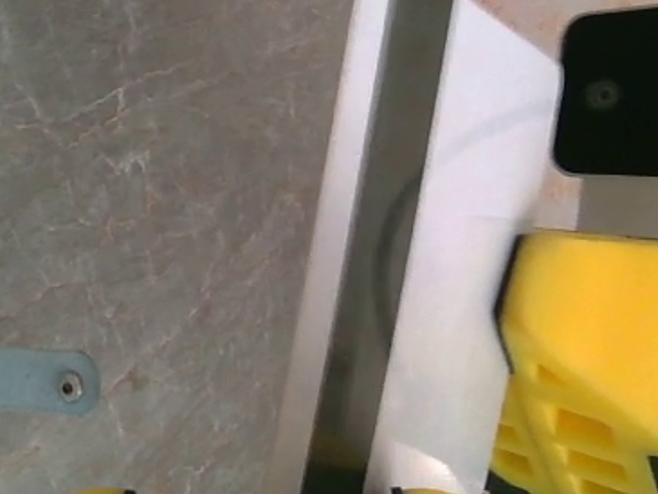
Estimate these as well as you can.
[request] is pixel (388, 253) nearer to camera compared to pixel (599, 256)
[reply] yes
[request] Can you tell me which is farther away, the card at (442, 166) or pixel (186, 197)?
[reply] pixel (186, 197)
[request] Tell me how far it is between the card at (442, 166) and pixel (599, 256). No need to be exact.
[reply] ~0.04 metres
[request] How far from the camera would you say pixel (287, 141) is? No need to be exact.
[reply] ~0.48 metres
[request] depth from camera for pixel (219, 273)
No need to be exact.
[reply] ~0.40 metres
